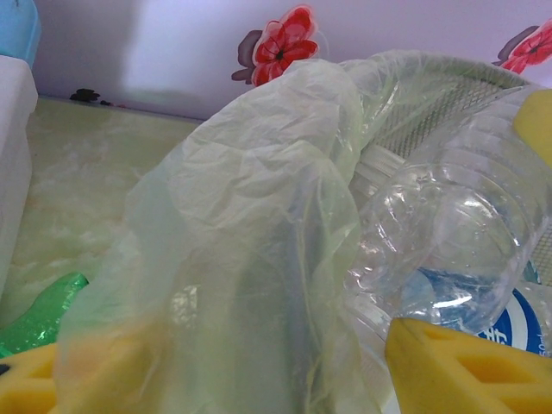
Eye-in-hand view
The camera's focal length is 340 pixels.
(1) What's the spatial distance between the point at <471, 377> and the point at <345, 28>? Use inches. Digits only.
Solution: 15.2
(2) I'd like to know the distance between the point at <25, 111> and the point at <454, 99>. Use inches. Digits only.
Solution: 9.0
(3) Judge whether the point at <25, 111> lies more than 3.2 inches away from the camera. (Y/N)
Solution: Y.
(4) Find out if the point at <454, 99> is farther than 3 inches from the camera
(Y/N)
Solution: Y.
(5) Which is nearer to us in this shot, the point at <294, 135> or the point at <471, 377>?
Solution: point at <471, 377>
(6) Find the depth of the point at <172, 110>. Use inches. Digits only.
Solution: 17.3
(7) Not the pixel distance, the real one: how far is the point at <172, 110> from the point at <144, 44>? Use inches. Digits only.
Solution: 3.9
